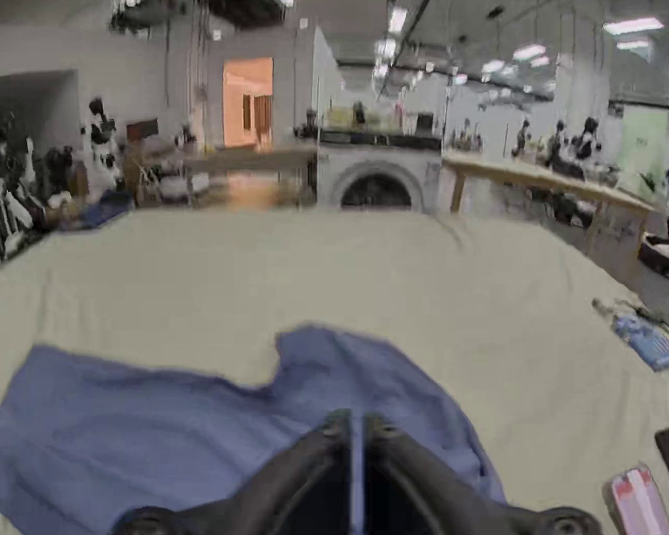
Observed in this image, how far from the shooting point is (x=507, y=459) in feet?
0.711

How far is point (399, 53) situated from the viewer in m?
6.376

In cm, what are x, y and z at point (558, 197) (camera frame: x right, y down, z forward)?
(306.6, -101.8, 320.0)

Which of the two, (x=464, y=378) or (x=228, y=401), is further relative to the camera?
(x=464, y=378)

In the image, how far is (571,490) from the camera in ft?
0.543

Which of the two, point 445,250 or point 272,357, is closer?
point 272,357

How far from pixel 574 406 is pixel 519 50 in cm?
888.1

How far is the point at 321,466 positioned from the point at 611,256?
12.279 feet

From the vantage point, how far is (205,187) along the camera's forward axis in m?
3.696

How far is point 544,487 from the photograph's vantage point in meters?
0.179

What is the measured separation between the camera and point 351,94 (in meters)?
6.979

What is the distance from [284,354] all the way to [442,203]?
1.282m

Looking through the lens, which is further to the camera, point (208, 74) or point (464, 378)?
point (208, 74)

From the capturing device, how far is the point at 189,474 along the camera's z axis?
0.208 meters

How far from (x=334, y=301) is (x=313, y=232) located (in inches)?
13.37

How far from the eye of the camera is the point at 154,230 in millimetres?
819

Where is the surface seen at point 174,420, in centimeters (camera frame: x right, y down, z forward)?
(-17.7, 16.3, 26.2)

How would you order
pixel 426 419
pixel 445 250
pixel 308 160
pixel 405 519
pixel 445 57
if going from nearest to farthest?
pixel 405 519, pixel 426 419, pixel 445 250, pixel 308 160, pixel 445 57

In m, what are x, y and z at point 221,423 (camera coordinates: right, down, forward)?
(-0.121, 0.161, 0.266)

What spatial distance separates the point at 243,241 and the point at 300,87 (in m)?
5.895

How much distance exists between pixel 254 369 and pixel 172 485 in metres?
0.174

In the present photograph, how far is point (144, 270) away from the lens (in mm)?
580

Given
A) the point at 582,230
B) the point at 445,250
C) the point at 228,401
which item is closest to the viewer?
the point at 228,401
